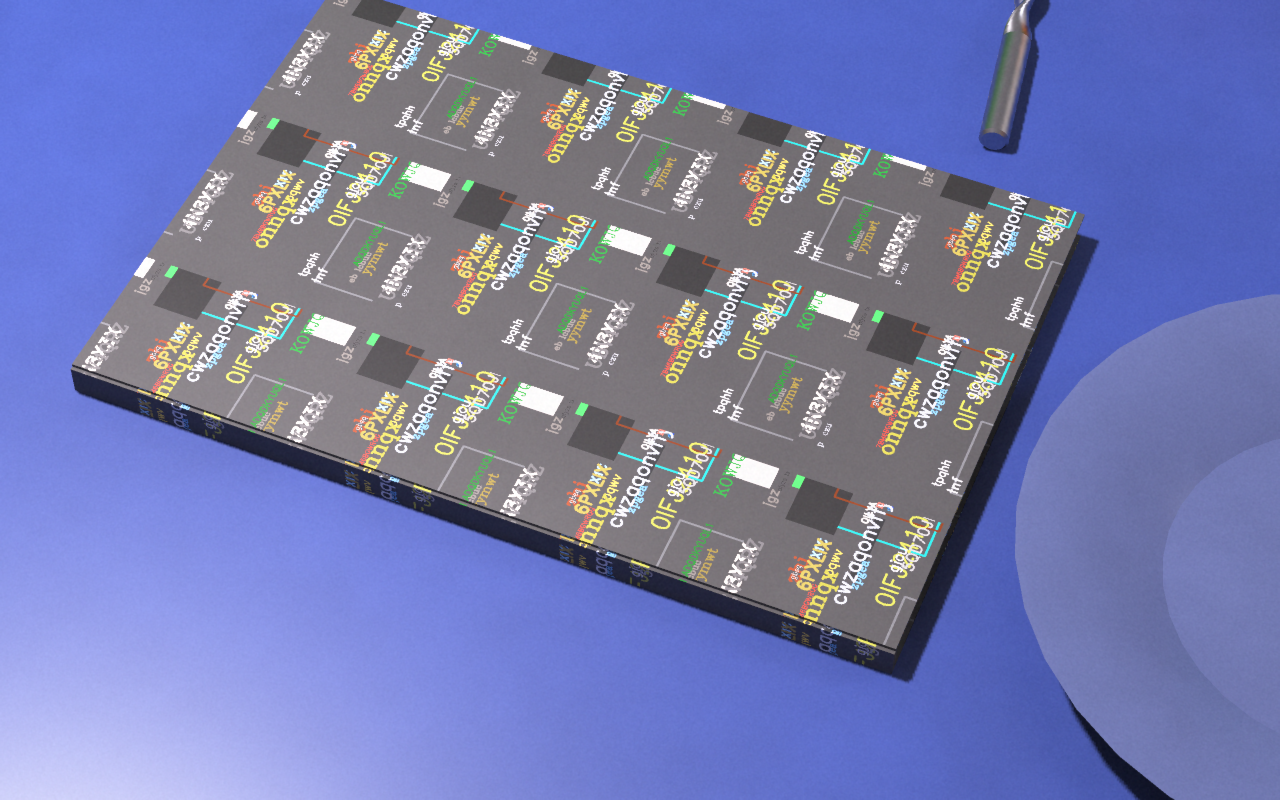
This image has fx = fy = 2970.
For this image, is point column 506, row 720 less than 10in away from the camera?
Nope.
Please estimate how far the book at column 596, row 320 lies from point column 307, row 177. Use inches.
3.8in.
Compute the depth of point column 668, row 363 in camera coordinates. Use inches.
31.2in.
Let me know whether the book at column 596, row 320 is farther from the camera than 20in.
Yep.
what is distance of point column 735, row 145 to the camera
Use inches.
33.1in.
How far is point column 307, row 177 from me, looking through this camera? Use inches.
32.7in.
